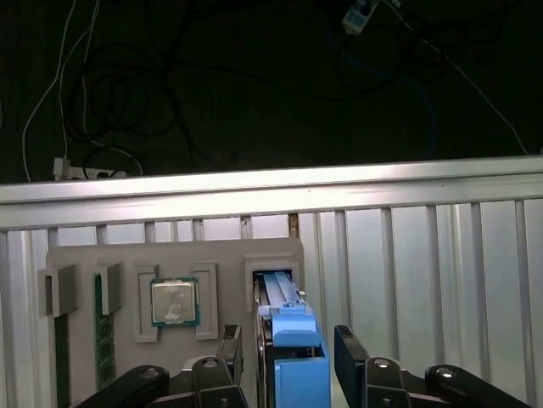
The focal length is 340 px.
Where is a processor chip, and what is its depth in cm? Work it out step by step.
Location: (176, 302)
Edge pixels: (173, 278), (175, 326)
Apparent span = √((175 − 173)² + (326 − 278)²) = 48 px
Real span ≈ 3.7 cm
Distance from the camera = focal length × real span ÷ apparent span = 340 × 3.7 ÷ 48 = 26.2 cm
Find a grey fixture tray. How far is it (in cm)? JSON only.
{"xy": [170, 255], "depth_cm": 26.8}
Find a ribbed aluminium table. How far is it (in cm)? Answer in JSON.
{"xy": [406, 255], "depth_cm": 28.6}
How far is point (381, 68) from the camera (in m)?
1.140
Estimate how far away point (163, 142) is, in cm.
111.0
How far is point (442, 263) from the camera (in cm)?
28.8
